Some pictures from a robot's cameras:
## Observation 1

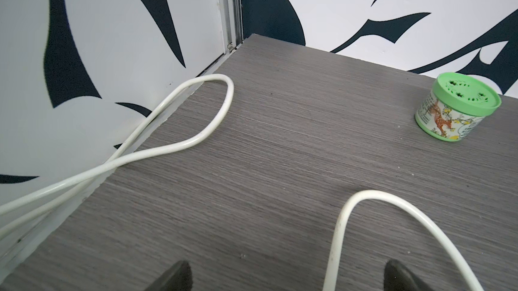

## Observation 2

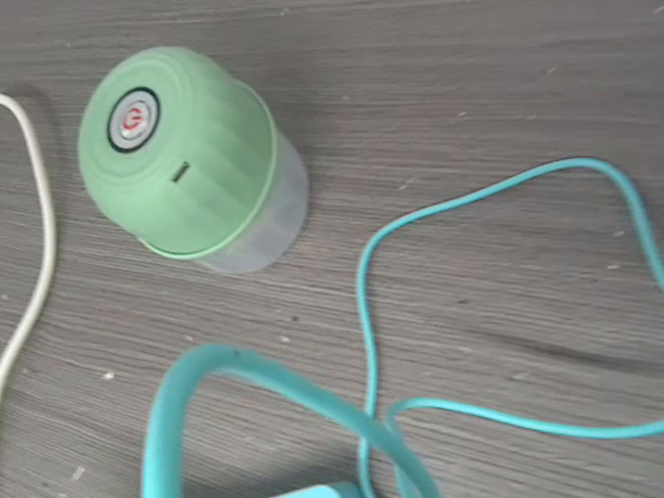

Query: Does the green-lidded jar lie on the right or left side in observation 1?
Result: right
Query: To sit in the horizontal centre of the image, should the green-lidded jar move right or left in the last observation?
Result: right
